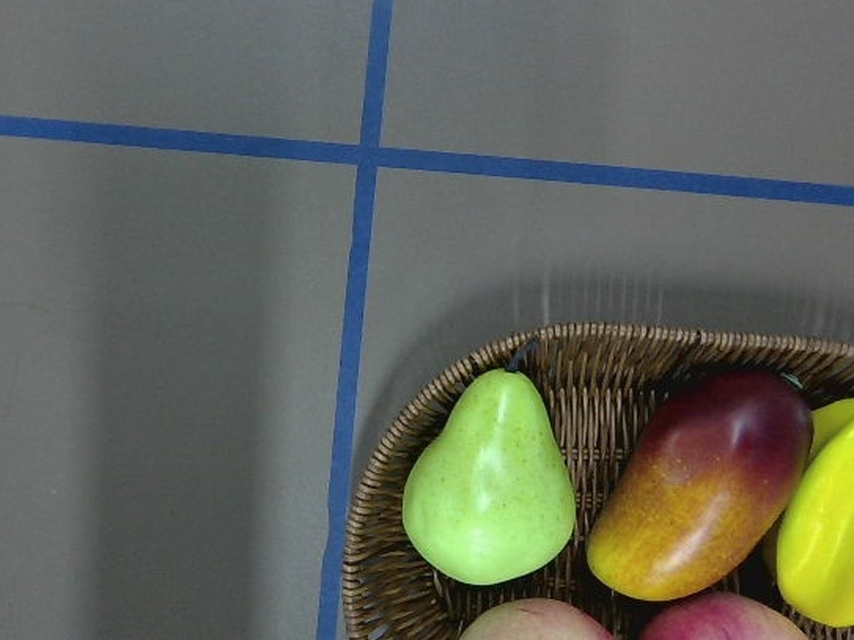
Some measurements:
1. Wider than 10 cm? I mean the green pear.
No
